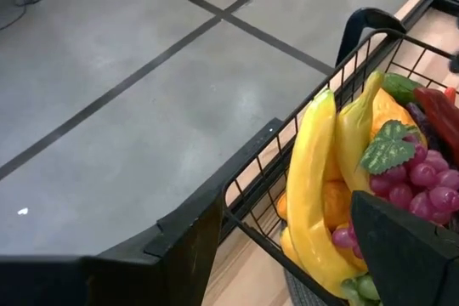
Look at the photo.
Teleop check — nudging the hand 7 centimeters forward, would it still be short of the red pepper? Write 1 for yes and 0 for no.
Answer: 1
